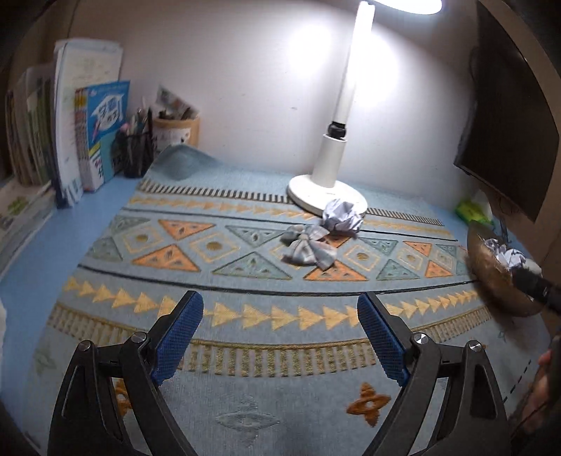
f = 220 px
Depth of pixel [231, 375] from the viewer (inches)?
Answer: It's 6in away.
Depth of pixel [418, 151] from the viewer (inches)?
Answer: It's 18in away.
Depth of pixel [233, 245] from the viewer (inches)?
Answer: It's 10in away.
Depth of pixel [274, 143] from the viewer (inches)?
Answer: It's 17in away.
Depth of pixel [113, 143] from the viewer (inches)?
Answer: It's 13in away.
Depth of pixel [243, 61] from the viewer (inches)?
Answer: It's 13in away.
